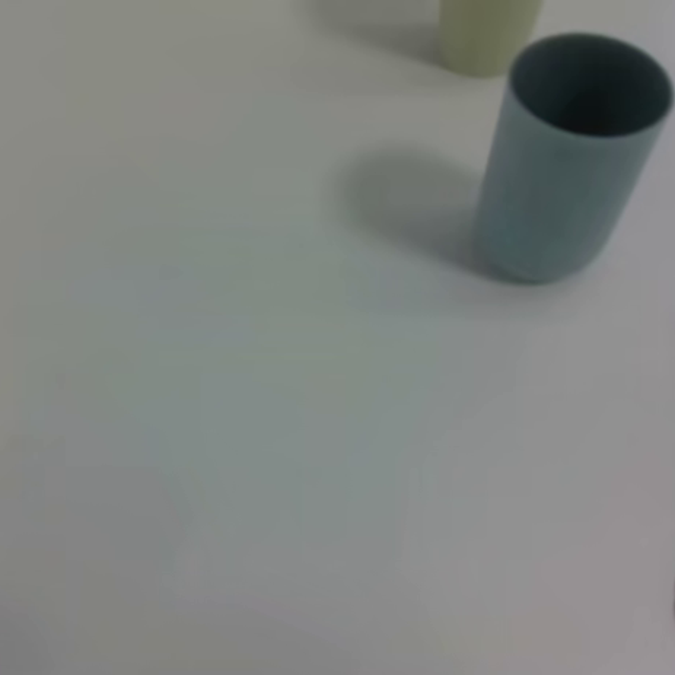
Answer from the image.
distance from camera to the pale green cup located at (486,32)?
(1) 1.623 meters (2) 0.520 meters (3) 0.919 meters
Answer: 2
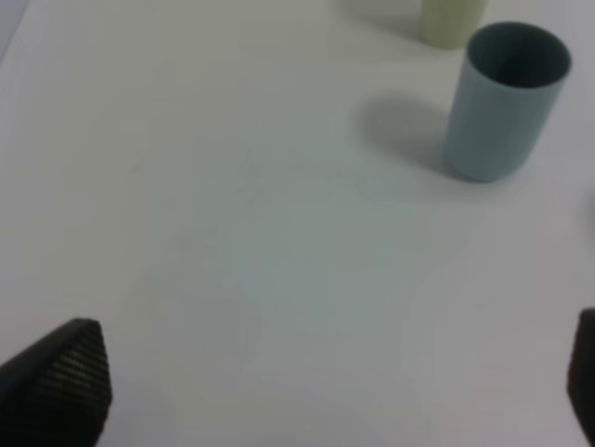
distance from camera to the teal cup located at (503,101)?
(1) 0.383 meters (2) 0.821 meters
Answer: 1
